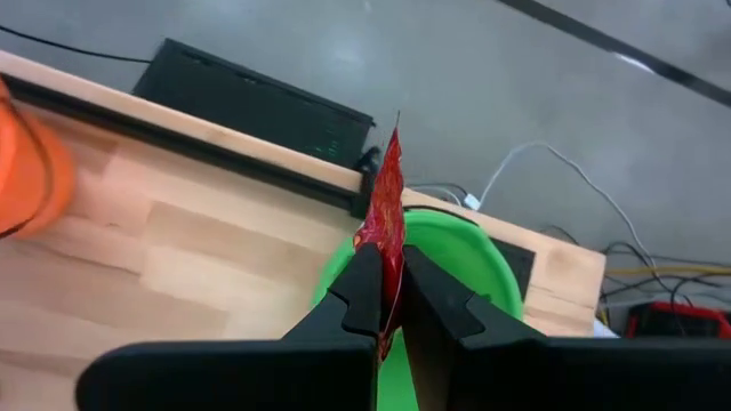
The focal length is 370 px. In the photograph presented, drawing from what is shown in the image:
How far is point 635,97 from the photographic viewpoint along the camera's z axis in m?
1.510

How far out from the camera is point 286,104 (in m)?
0.764

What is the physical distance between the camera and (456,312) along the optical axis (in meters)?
0.068

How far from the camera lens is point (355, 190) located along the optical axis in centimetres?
40.6

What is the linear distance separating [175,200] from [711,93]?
6.987 feet

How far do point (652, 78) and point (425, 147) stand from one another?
1.067 meters

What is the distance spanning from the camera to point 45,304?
35.4 cm

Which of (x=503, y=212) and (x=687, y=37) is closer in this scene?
(x=503, y=212)

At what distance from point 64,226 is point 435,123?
1.169 meters

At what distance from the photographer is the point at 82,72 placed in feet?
3.783

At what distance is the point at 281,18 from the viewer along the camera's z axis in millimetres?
1287

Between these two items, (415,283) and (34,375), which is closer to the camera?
(415,283)

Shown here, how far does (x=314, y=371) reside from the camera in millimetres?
34

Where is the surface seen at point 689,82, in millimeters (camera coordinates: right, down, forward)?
(1396, -514, 1569)

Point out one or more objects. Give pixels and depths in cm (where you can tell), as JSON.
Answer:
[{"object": "red candy", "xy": [384, 206]}, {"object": "green basket", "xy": [468, 257], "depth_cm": 31.6}]

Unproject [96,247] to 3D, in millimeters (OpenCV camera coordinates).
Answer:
(-267, 44, 367)

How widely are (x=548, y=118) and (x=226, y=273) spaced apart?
1410mm
